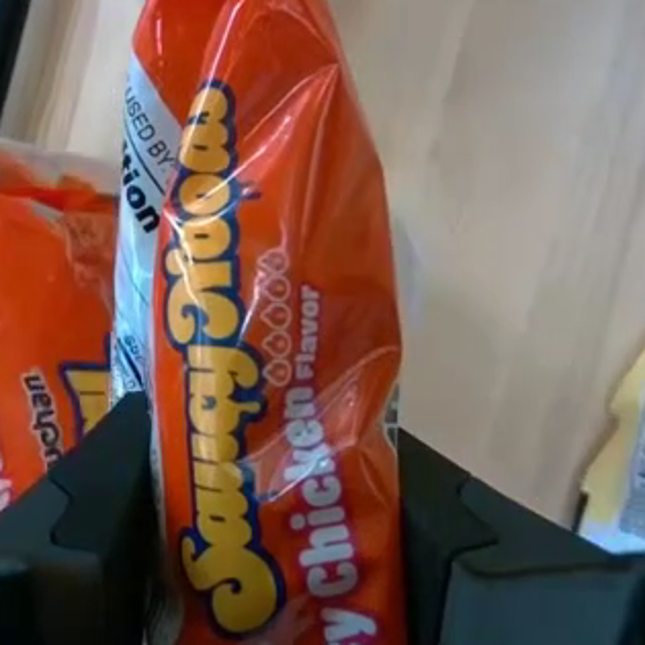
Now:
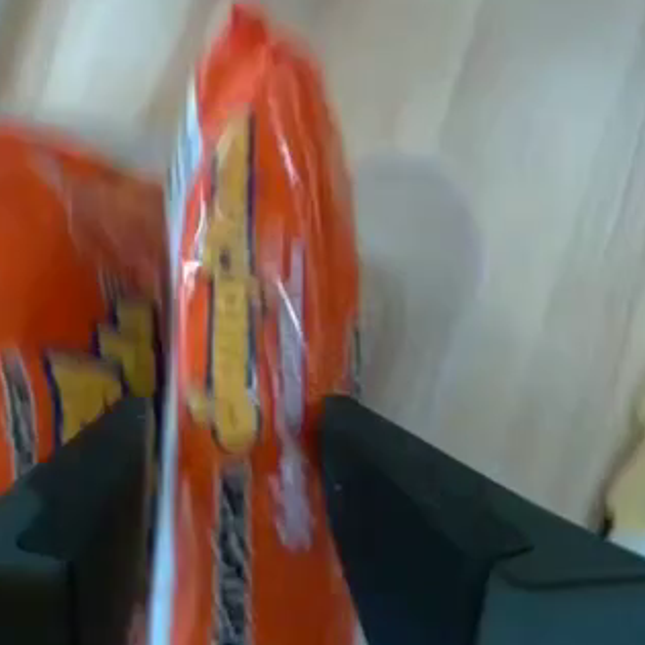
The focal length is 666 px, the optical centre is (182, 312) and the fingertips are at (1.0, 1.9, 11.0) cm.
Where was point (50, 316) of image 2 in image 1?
[61, 337]
